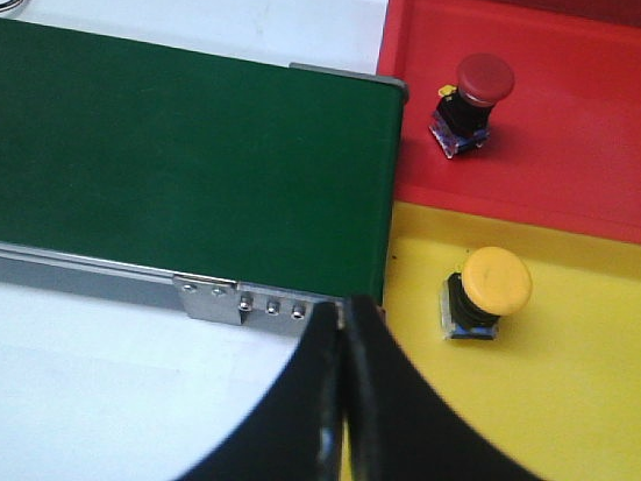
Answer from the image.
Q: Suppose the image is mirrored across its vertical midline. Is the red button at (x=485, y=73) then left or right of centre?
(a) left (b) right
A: (a) left
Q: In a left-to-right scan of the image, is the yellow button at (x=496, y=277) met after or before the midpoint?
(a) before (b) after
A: (b) after
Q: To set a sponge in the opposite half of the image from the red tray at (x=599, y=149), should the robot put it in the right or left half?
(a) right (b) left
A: (b) left
